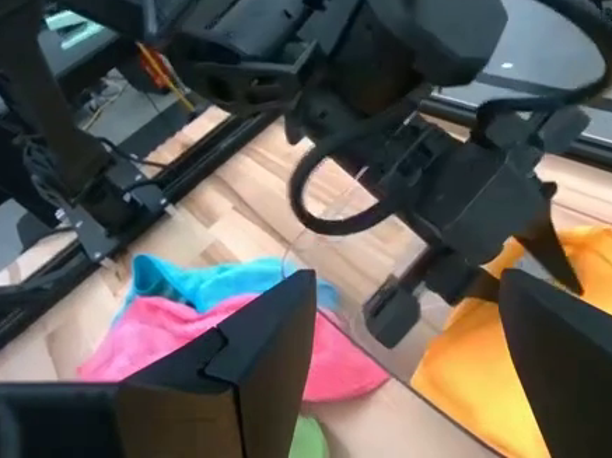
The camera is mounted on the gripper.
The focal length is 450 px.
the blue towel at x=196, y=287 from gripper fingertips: 43.2 cm
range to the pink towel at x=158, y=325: 45.5 cm
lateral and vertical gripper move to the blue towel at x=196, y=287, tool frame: left: 19.9 cm / down: 19.5 cm
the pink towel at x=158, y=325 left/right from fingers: left: 22.5 cm
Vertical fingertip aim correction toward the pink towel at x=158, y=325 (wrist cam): down
